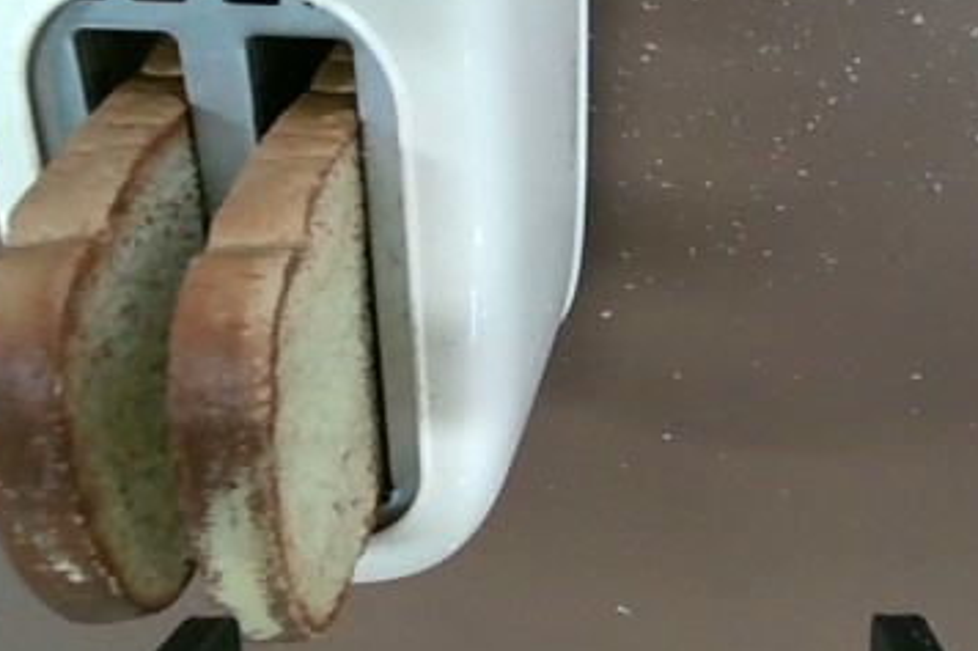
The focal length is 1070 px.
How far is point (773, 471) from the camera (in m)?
0.465
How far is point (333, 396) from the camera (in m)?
0.242
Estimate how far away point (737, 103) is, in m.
0.400
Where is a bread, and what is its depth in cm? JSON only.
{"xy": [64, 314], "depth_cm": 19.8}
